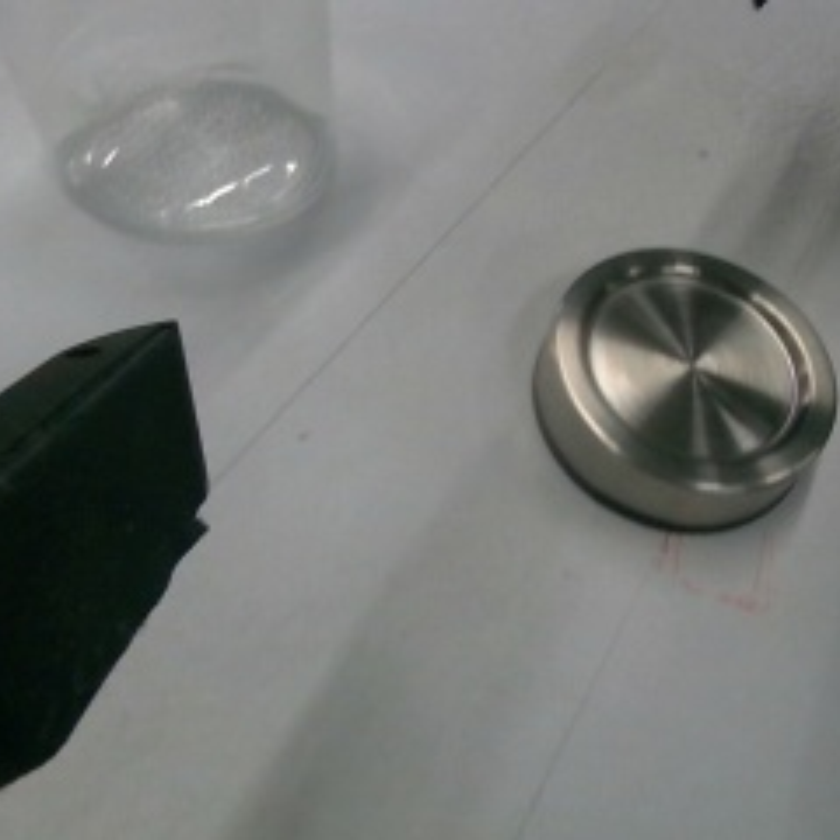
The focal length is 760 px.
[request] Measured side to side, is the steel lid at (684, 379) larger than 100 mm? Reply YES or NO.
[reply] NO
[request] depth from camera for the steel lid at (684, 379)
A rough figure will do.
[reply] Roughly 180 mm
